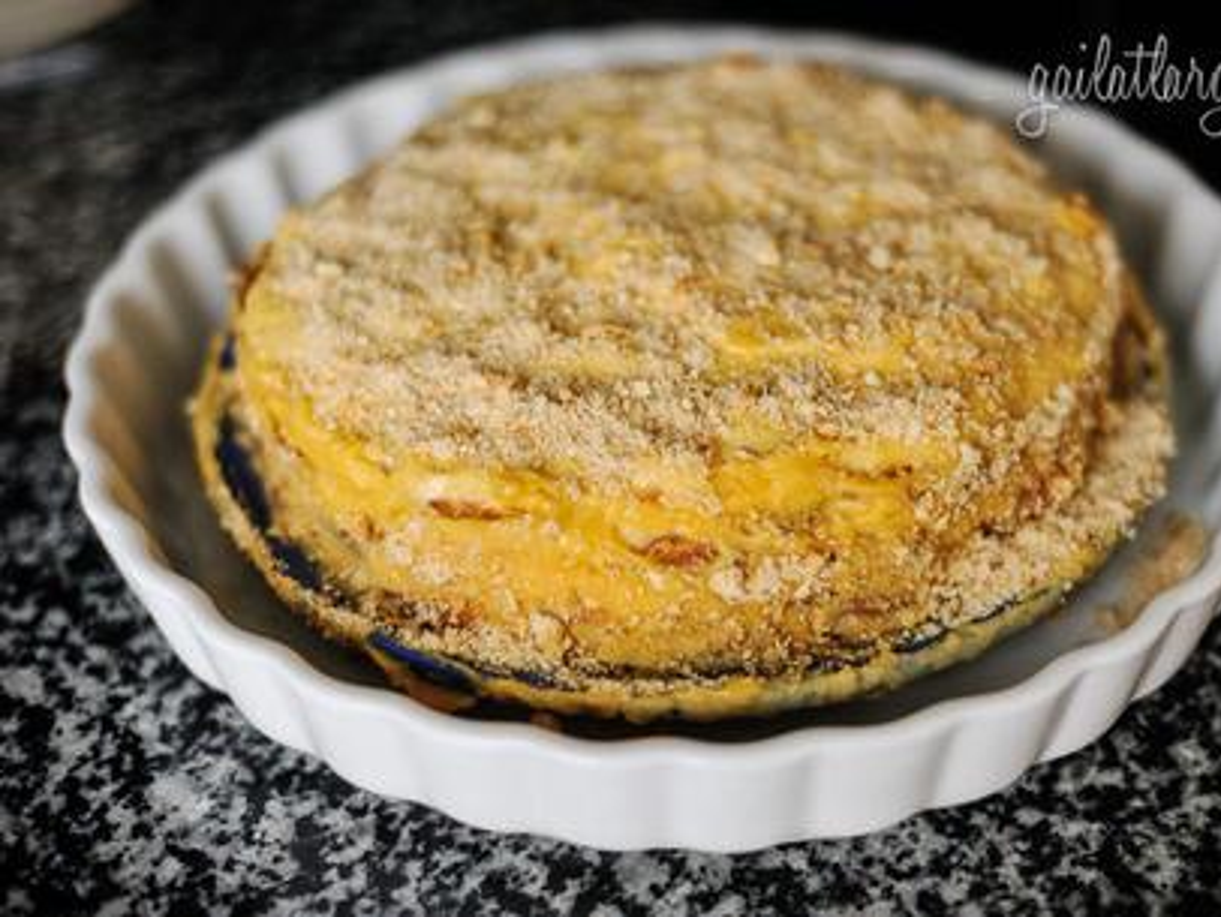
The cake crust is at a depth of 0.491 metres.
From the viewpoint of this photo, the point at x=807, y=611 is 0.484 metres away.
In this image, the depth of the point at x=732, y=410 is roughly 0.487 metres.
The vector from the point at x=807, y=611 to the cake crust at x=690, y=392 has a length of 0.054 metres.
The point at x=458, y=443 is at a depth of 0.485 metres.
As far as I can tell, the point at x=602, y=774 is 0.454 metres from the camera.
A straight line from the point at x=602, y=774 to the point at x=732, y=410 would be 0.086 metres long.
